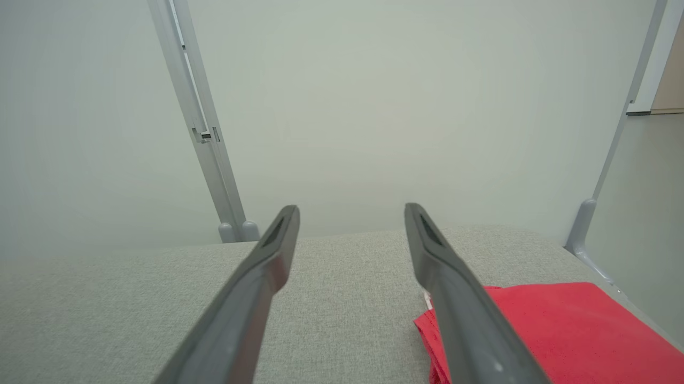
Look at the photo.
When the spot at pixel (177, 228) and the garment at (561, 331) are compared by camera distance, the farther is the spot at pixel (177, 228).
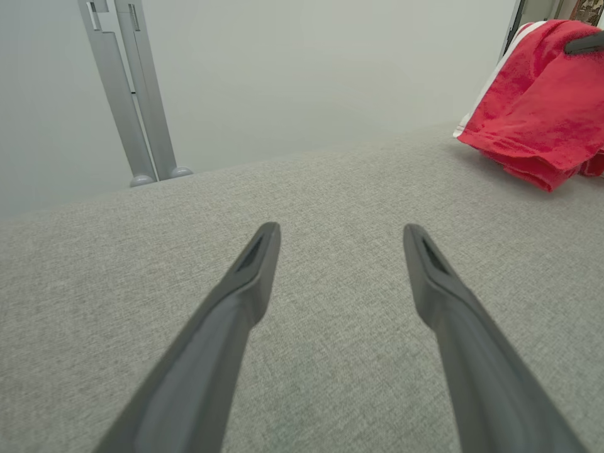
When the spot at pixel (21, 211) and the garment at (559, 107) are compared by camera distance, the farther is the spot at pixel (21, 211).
